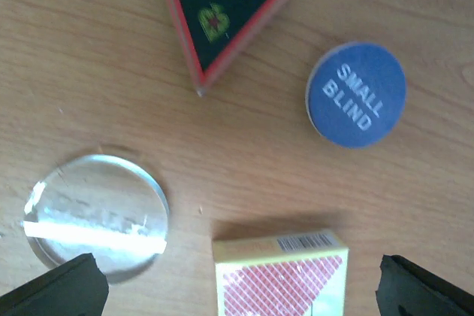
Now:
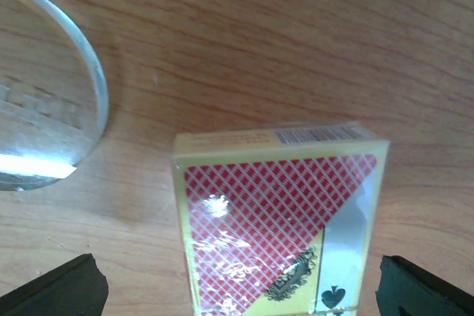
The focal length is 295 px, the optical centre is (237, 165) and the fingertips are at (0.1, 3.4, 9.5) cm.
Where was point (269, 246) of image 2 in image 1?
out of view
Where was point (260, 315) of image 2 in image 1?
out of view
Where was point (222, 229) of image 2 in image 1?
[245, 308]
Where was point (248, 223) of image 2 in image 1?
[262, 303]
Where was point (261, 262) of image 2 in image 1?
out of view
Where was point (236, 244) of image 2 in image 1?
out of view
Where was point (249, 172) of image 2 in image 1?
[263, 270]
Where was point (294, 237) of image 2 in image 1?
[293, 311]
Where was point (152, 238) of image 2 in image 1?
[190, 313]
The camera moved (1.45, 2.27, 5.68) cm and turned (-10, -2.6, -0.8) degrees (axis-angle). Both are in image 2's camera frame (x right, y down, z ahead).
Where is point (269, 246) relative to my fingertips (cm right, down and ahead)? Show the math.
Same point in image 1: out of view, so can't triangulate
Depth by eye ≈ 9.9 cm
Right of the camera = (x - centre x) · depth / focal length = (269 - 237) · 9.9 / 295 = 1.1 cm
Down from the camera = (y - centre y) · depth / focal length = (246 - 165) · 9.9 / 295 = 2.7 cm
From the fingertips = (right, down, depth) - fingertips = (1.1, 2.7, 9.9) - (0.1, 3.4, 9.5) = (1.0, -0.7, 0.4) cm
Would closing now pinch that exact spot? maybe
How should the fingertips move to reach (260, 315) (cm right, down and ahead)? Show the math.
Same point in image 1: out of view, so can't triangulate
Depth by eye ≈ 11.3 cm
Right of the camera = (x - centre x) · depth / focal length = (260 - 237) · 11.3 / 295 = 0.9 cm
Down from the camera = (y - centre y) · depth / focal length = (315 - 165) · 11.3 / 295 = 5.7 cm
From the fingertips = (right, down, depth) - fingertips = (0.9, 5.7, 11.3) - (0.1, 3.4, 9.5) = (0.8, 2.3, 1.8) cm
Would closing now pinch that exact spot? no
